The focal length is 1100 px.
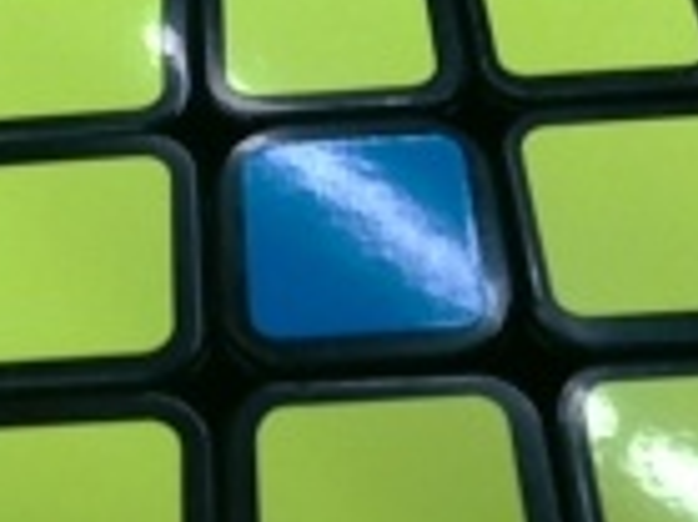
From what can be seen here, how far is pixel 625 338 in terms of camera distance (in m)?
0.06

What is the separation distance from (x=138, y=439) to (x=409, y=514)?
14 mm

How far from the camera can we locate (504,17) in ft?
0.23

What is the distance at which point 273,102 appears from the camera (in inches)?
2.56

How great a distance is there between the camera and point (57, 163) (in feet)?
0.20

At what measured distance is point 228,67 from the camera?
6.6 centimetres

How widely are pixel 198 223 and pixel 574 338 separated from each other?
0.02m

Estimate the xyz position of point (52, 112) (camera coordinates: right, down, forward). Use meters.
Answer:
(-0.018, -0.009, 0.064)

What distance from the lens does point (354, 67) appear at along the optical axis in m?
0.07

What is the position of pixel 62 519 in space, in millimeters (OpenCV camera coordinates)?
(-14, 13, 52)

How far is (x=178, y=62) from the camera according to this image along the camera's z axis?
6.6 centimetres

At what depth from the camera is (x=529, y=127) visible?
2.54 inches

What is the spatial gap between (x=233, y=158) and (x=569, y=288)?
0.066 ft

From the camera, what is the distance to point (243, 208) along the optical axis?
0.06 metres

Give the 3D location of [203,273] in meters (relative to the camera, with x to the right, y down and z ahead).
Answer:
(-0.008, 0.001, 0.060)
